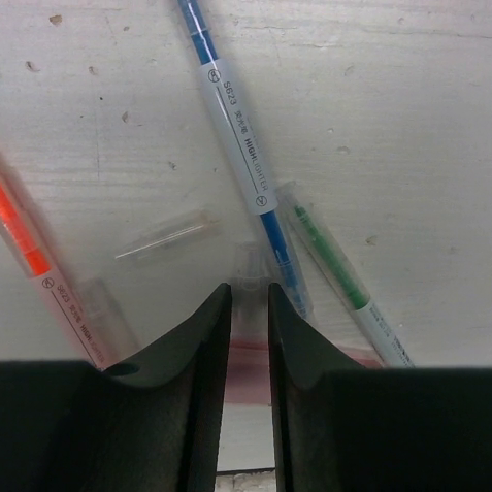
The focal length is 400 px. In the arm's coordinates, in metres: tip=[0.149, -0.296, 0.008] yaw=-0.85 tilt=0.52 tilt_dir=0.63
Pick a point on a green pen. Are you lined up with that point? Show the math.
Green pen: pixel (342, 288)
Going straight down, the gripper lands at: (243, 307)
Error right in the picture ≈ 0.036 m
Error up in the picture ≈ 0.008 m
Picture right, in the arm's axes = (cos(yaw), sin(yaw)) = (cos(-0.85), sin(-0.85)) = (0.660, -0.751)
Picture up, in the arm's axes = (-sin(yaw), cos(yaw)) = (0.751, 0.660)
Move = error right * picture right + error up * picture up = 0.036 * (0.660, -0.751) + 0.008 * (0.751, 0.660) = (0.030, -0.022) m
Target = tip + move = (0.149, -0.296) + (0.030, -0.022) = (0.179, -0.318) m
Length of the move = sqrt(0.030^2 + (-0.022)^2) = 0.037 m
Lined up (within 0.02 m)? 0.037 >= 0.02, so no
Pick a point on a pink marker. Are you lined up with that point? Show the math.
Pink marker: pixel (239, 359)
Going straight down, the gripper lands at: (243, 307)
Error right in the picture ≈ -0.002 m
Error up in the picture ≈ -0.021 m
Picture right, in the arm's axes = (cos(yaw), sin(yaw)) = (cos(-0.85), sin(-0.85)) = (0.660, -0.751)
Picture up, in the arm's axes = (-sin(yaw), cos(yaw)) = (0.751, 0.660)
Move = error right * picture right + error up * picture up = -0.002 * (0.660, -0.751) + (-0.021) * (0.751, 0.660) = (-0.017, -0.012) m
Target = tip + move = (0.149, -0.296) + (-0.017, -0.012) = (0.132, -0.308) m
Length of the move = sqrt((-0.017)^2 + (-0.012)^2) = 0.021 m
Lined up (within 0.02 m)? 0.021 >= 0.02, so no
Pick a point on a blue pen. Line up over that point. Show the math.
Blue pen: pixel (239, 153)
Going straight down, the gripper lands at: (243, 307)
Error right in the picture ≈ -0.002 m
Error up in the picture ≈ 0.057 m
Picture right, in the arm's axes = (cos(yaw), sin(yaw)) = (cos(-0.85), sin(-0.85)) = (0.660, -0.751)
Picture up, in the arm's axes = (-sin(yaw), cos(yaw)) = (0.751, 0.660)
Move = error right * picture right + error up * picture up = -0.002 * (0.660, -0.751) + 0.057 * (0.751, 0.660) = (0.041, 0.039) m
Target = tip + move = (0.149, -0.296) + (0.041, 0.039) = (0.190, -0.257) m
Length of the move = sqrt(0.041^2 + 0.039^2) = 0.057 m
Already lined up (within 0.02 m)? 0.057 >= 0.02, so no
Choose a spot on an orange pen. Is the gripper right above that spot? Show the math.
Orange pen: pixel (19, 238)
Going straight down, the gripper lands at: (243, 307)
Error right in the picture ≈ -0.075 m
Error up in the picture ≈ 0.030 m
Picture right, in the arm's axes = (cos(yaw), sin(yaw)) = (cos(-0.85), sin(-0.85)) = (0.660, -0.751)
Picture up, in the arm's axes = (-sin(yaw), cos(yaw)) = (0.751, 0.660)
Move = error right * picture right + error up * picture up = -0.075 * (0.660, -0.751) + 0.030 * (0.751, 0.660) = (-0.027, 0.076) m
Target = tip + move = (0.149, -0.296) + (-0.027, 0.076) = (0.122, -0.220) m
Length of the move = sqrt((-0.027)^2 + 0.076^2) = 0.081 m
Lined up (within 0.02 m)? 0.081 >= 0.02, so no
